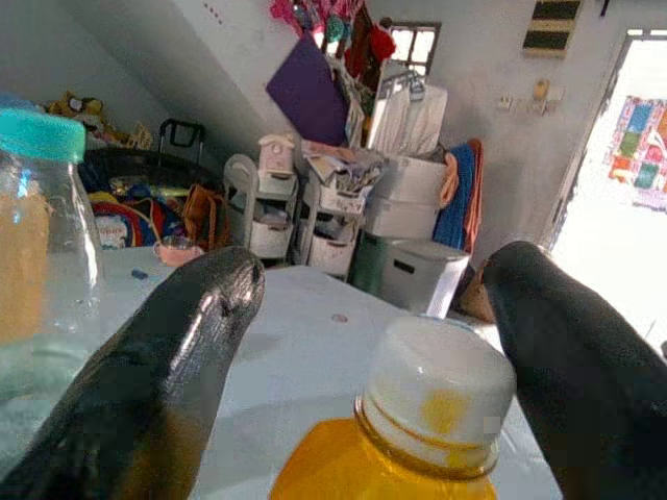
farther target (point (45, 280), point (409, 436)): Point (45, 280)
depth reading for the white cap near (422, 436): 7 centimeters
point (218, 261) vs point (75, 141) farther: Point (75, 141)
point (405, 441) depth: 7 centimeters
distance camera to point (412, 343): 8 centimeters
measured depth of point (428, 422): 7 centimeters
